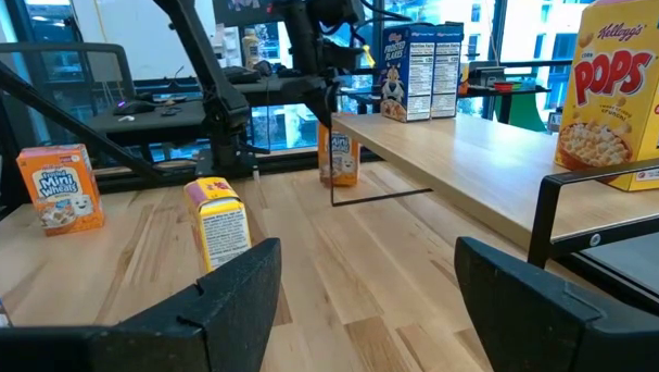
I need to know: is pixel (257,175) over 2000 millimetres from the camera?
no

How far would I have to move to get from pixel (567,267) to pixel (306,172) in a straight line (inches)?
Roughly 19.8 inches in a straight line.

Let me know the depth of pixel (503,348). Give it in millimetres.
That's 78 millimetres.

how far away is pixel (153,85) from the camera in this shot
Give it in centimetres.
Maybe 319.6 centimetres.

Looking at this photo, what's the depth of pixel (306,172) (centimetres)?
It's about 76.2 centimetres away.

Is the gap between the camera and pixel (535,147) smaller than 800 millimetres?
yes

